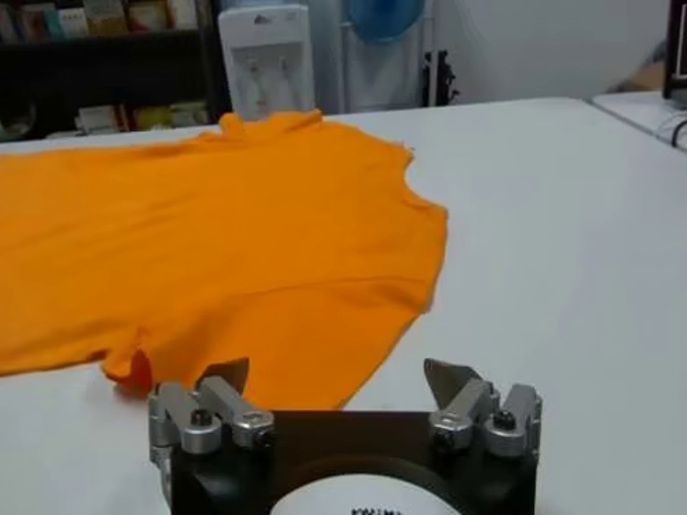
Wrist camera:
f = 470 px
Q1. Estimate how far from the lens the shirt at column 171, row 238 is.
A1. about 0.397 m

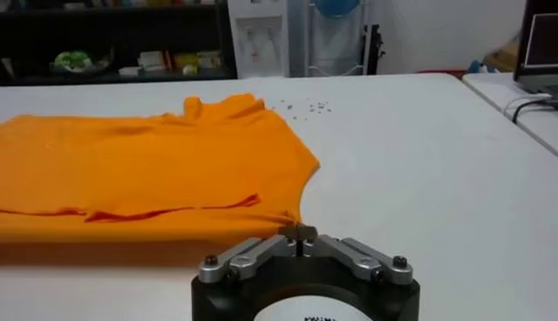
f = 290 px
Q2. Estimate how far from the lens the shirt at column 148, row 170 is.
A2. about 0.377 m

